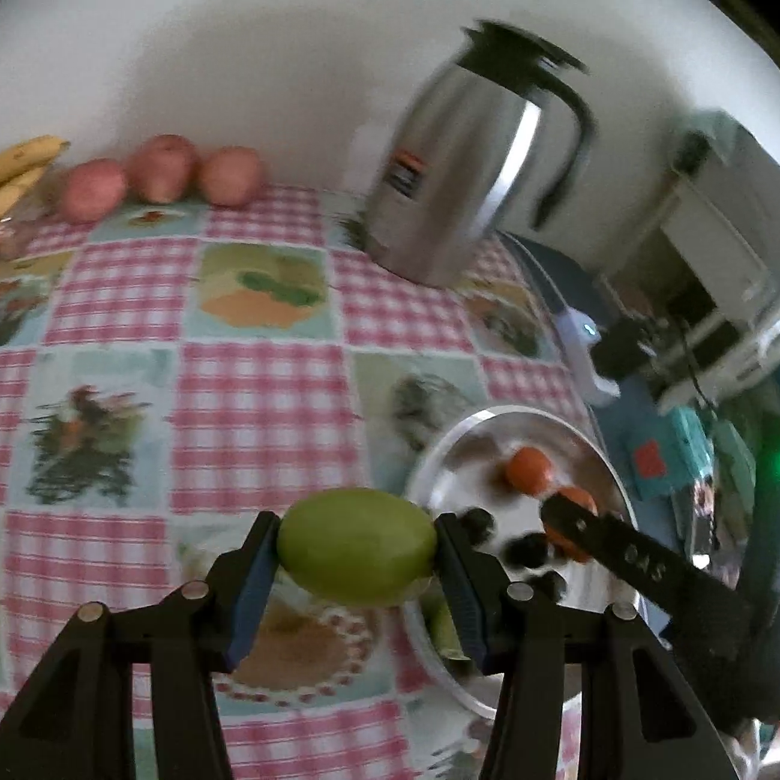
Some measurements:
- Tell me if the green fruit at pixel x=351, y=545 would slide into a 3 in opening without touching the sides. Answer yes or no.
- yes
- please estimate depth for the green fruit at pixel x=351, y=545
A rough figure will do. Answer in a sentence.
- It's 4 in away.
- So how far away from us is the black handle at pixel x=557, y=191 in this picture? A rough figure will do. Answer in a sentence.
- I'd say 8 in.
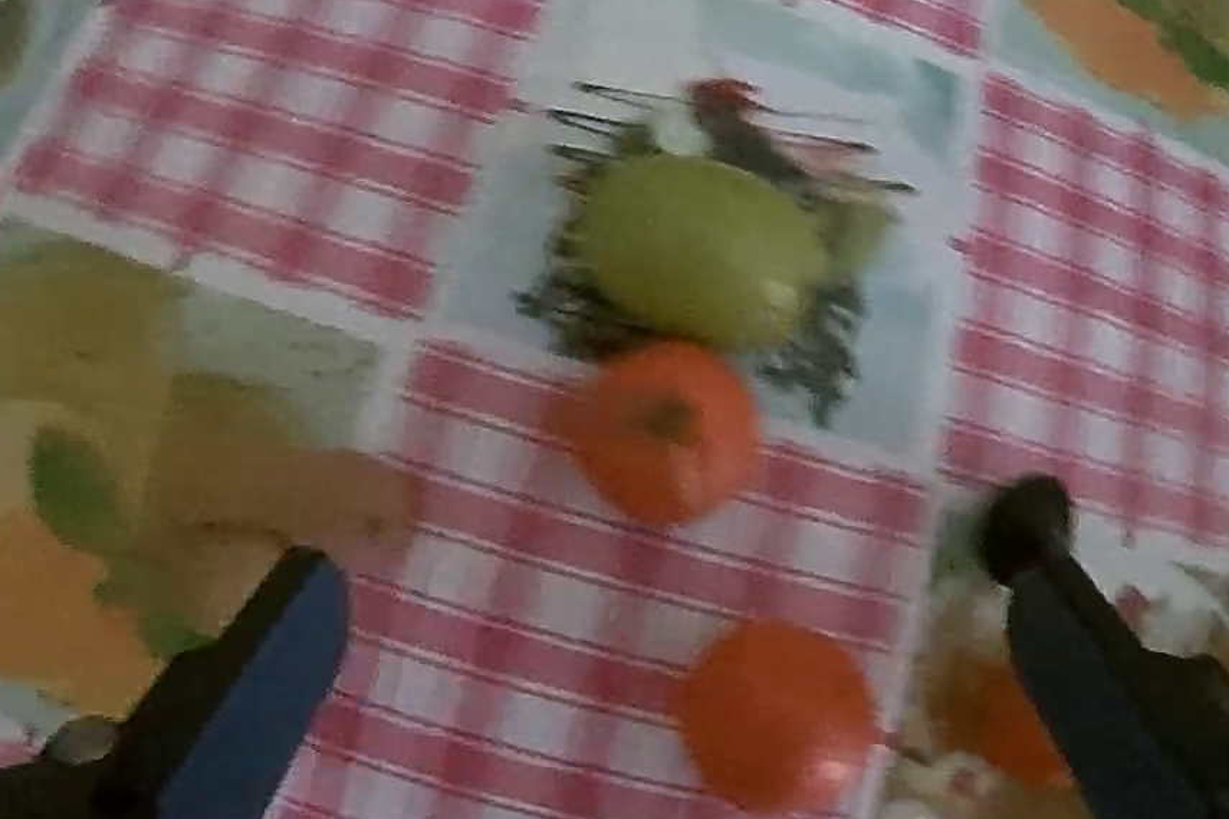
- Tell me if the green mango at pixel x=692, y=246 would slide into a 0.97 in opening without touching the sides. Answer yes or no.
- no
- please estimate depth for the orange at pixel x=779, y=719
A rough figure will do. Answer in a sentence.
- It's 6 in away.
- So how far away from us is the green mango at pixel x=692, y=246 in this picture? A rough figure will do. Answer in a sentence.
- I'd say 7 in.
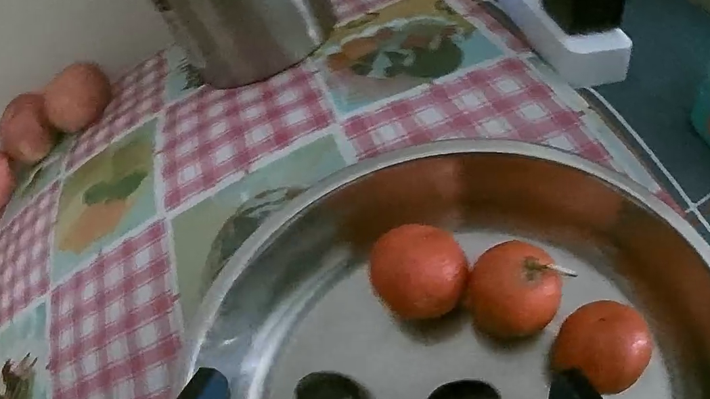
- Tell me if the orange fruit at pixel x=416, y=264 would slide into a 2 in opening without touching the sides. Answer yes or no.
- yes
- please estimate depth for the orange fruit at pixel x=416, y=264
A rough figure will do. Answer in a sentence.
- It's 6 in away.
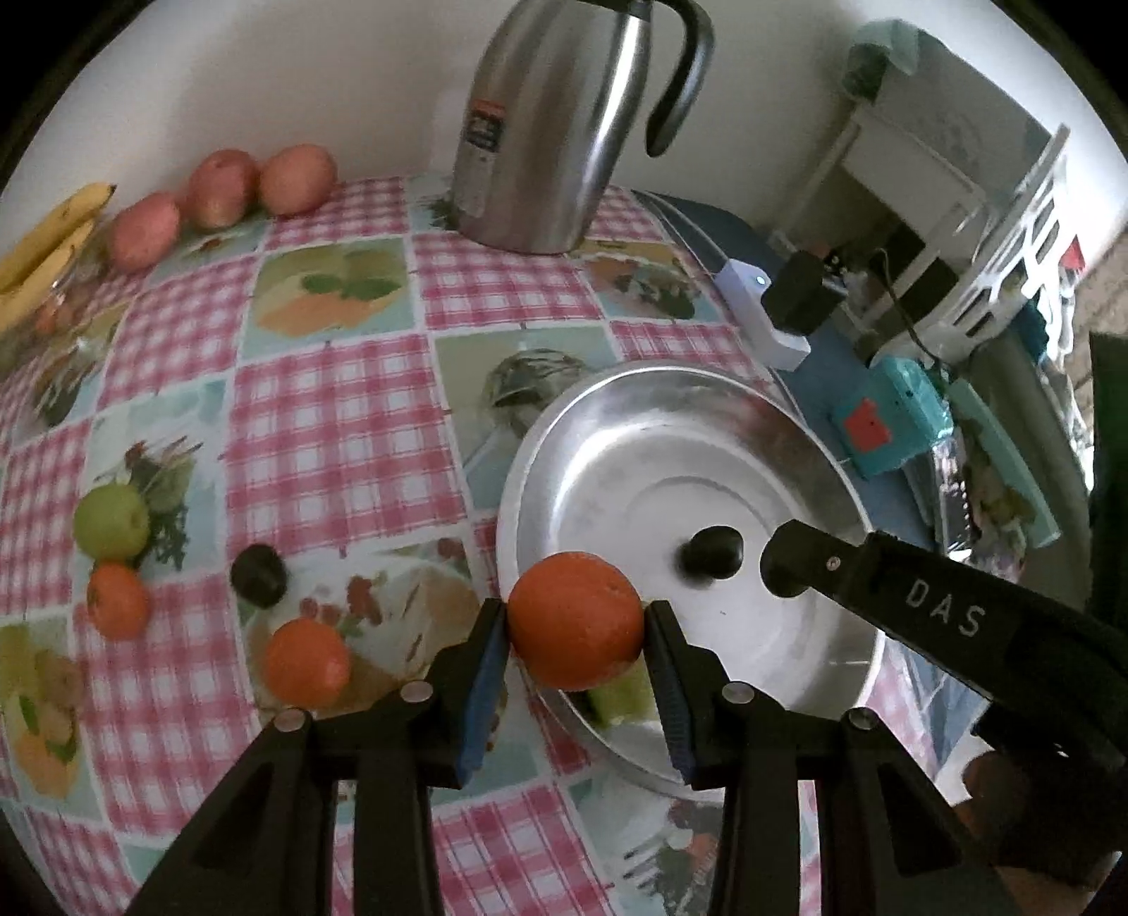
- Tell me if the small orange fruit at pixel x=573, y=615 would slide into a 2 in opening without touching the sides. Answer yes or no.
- yes
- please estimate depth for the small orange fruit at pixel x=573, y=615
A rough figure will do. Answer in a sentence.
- It's 4 in away.
